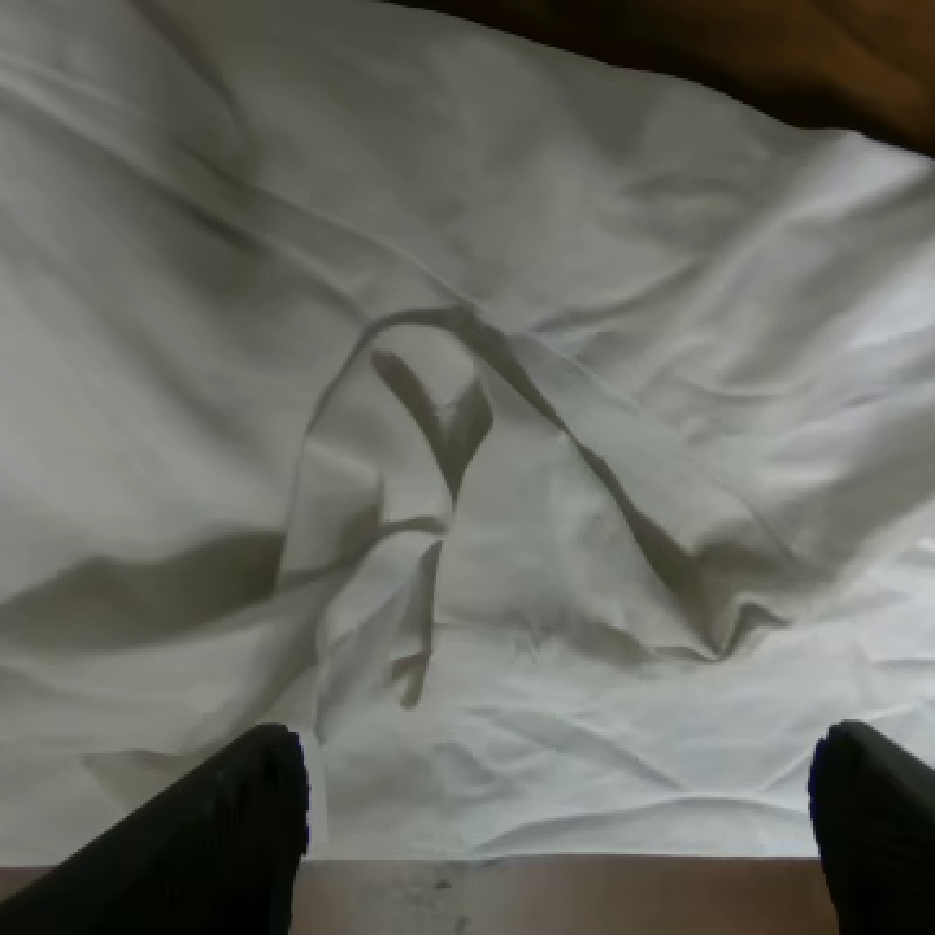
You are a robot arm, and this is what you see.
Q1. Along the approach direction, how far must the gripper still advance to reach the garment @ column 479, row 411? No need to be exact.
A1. about 10 centimetres

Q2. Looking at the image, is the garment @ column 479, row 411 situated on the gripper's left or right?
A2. left

